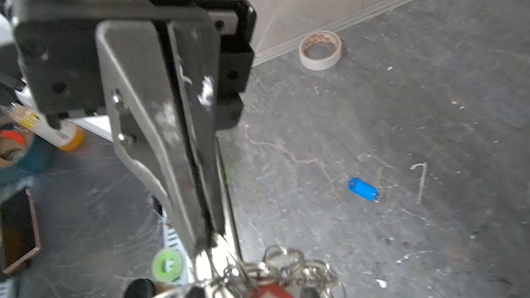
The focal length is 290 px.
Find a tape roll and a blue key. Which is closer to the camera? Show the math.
Tape roll: at (320, 50), depth ≈ 64.6 cm
Blue key: at (363, 189), depth ≈ 47.2 cm
Comparison: 47.2 < 64.6
Closer to the camera: blue key
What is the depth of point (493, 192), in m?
0.42
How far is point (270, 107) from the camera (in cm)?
61.2
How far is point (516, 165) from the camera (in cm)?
43.4
